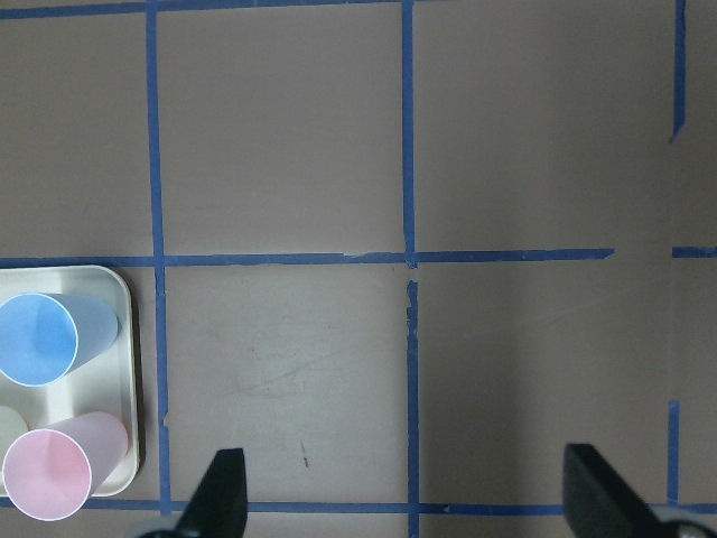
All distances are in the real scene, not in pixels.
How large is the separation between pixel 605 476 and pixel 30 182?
55.4 cm

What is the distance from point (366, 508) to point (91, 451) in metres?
0.252

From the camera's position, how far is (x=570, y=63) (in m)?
0.473

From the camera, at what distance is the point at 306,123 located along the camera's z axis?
0.488 m

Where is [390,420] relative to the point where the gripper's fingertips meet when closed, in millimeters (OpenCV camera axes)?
(15, 85, 334)

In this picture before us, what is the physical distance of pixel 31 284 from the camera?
506 millimetres

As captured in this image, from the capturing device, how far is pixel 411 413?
0.493 meters

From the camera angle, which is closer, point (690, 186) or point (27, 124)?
point (690, 186)

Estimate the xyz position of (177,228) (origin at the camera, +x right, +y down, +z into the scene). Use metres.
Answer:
(-0.177, -0.041, 0.498)

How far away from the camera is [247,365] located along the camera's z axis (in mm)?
500

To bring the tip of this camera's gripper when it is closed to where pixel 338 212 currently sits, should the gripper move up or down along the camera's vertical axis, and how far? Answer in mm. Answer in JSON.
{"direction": "up", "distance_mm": 113}

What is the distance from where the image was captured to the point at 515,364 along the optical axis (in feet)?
1.596

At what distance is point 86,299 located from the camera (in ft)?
1.541

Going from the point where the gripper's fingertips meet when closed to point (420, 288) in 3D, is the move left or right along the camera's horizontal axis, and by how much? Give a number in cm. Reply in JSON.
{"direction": "right", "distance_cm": 4.3}

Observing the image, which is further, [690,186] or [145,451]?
[145,451]

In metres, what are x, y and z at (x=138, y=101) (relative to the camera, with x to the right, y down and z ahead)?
(-0.213, -0.162, 0.495)

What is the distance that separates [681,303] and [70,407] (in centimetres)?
59.0

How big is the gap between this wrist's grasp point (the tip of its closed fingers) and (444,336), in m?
0.335

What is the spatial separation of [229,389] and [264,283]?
0.358 ft

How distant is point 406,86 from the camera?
0.482 metres

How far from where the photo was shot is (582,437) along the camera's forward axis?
486mm

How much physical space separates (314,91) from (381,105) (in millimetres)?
64

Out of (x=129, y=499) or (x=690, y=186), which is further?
(x=129, y=499)

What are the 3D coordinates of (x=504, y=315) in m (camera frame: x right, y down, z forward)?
(0.134, 0.041, 0.485)

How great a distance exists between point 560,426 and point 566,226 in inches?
7.34
